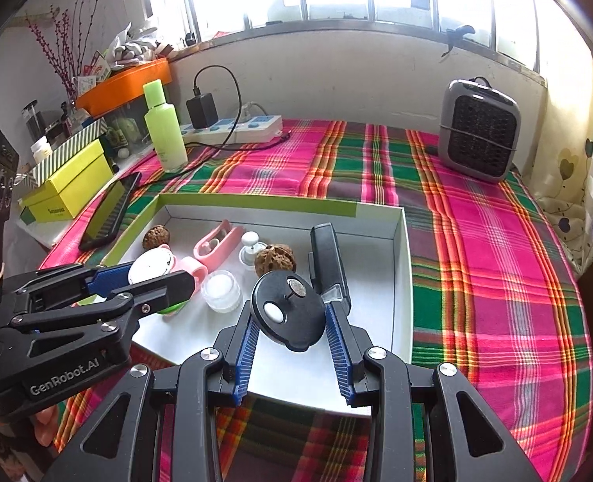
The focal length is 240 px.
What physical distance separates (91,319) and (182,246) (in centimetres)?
14.9

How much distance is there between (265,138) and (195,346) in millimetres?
328

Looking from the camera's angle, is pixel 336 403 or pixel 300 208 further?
pixel 300 208

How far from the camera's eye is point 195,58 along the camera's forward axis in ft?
1.460

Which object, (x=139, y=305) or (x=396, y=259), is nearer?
(x=139, y=305)

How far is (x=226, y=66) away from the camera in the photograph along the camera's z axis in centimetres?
45.4

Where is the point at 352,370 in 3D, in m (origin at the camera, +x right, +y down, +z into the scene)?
(0.019, 0.043, 0.070)

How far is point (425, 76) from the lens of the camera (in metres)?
0.357

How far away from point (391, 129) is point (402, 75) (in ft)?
0.489

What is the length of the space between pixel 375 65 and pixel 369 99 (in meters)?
0.083

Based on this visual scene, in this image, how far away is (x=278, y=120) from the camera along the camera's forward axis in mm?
386

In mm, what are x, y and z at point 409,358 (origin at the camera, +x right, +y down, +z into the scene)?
(56, 57, 99)

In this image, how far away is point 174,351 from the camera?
0.143 meters

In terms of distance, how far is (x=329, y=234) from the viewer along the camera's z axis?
0.170m

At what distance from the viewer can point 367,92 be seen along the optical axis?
1.409 feet

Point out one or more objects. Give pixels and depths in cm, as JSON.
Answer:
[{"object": "small white jar", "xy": [222, 291], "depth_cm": 15.6}, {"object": "black round disc", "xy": [287, 310], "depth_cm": 10.7}]

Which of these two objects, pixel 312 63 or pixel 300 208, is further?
pixel 312 63

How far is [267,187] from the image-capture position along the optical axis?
27.1 cm
